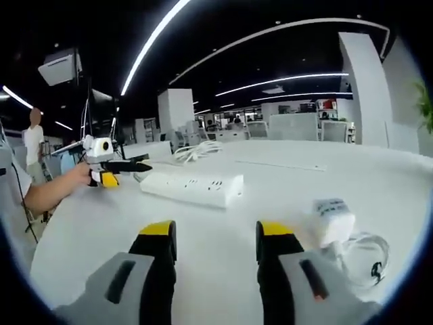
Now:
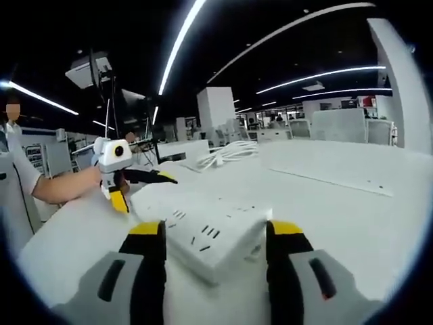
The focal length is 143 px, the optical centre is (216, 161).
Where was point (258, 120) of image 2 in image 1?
[216, 122]
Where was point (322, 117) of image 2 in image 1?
[279, 120]
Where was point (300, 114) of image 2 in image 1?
[258, 116]
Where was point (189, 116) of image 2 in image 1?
[148, 117]
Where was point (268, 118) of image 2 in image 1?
[226, 120]
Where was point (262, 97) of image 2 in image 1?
[221, 99]
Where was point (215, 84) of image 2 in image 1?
[176, 86]
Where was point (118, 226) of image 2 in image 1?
[138, 205]
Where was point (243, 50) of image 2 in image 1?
[208, 54]
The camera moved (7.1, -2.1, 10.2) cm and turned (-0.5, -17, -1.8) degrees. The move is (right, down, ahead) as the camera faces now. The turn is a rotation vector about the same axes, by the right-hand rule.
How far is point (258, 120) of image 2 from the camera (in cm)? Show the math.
Match in image 1: (216, 122)
Lens distortion: small
With the camera's turn undone = (216, 122) rotated by (0.5, 17, 1.8) degrees = (261, 119)
Shift in x = 261 - 258 = 3 px, too small to triangulate
Estimated depth: about 472.6 cm
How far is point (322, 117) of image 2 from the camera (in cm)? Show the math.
Match in image 1: (279, 120)
Lens distortion: too large to triangulate
Estimated depth: about 83.0 cm
